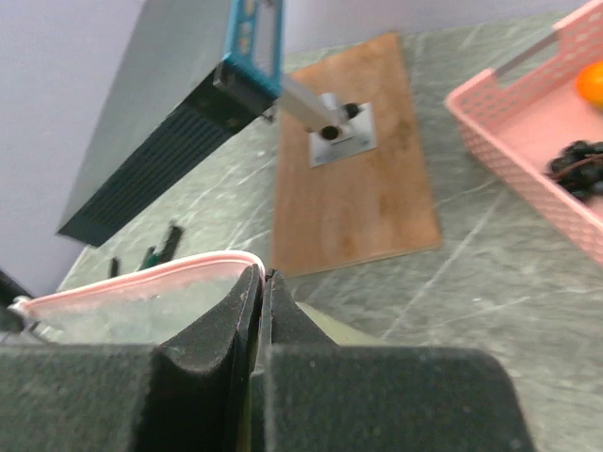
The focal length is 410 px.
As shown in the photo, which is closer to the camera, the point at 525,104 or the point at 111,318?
the point at 111,318

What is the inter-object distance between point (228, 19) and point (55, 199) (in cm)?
71.9

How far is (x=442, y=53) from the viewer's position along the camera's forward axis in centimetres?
64.7

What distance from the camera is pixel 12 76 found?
0.713m

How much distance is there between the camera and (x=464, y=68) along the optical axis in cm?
61.0

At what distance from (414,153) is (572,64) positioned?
20.4 centimetres

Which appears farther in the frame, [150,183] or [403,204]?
[403,204]

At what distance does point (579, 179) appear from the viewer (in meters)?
0.418

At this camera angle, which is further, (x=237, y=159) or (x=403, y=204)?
(x=237, y=159)

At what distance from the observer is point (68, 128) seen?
0.805 meters

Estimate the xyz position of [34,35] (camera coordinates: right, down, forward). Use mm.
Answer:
(-503, -360, 733)

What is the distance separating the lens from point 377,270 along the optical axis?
49.4cm

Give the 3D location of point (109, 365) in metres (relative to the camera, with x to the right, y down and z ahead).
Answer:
(-0.015, 0.011, 0.032)

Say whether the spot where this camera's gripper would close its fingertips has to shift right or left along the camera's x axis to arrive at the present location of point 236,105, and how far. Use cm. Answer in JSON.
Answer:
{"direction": "left", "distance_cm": 2.7}

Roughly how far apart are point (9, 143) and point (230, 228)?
18.16 inches

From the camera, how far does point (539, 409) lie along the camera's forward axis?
1.170 ft

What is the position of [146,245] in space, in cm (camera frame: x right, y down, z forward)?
(-28.0, 3.5, 72.1)

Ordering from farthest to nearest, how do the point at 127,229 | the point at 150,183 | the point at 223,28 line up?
the point at 127,229 > the point at 150,183 > the point at 223,28

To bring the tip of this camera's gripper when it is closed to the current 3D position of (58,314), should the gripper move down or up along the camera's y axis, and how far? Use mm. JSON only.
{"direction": "down", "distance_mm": 42}

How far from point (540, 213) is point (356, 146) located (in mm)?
254

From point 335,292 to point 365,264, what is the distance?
5.0cm

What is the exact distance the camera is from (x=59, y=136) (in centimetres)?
79.3

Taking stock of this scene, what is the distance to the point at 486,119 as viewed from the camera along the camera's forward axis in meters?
0.505

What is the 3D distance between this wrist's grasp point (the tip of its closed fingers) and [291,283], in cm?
39.4

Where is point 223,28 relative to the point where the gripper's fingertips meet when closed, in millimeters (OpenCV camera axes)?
(-34, -140, 99)

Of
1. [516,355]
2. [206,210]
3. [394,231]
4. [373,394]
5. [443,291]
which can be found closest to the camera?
[373,394]

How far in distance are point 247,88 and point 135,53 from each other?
0.321m
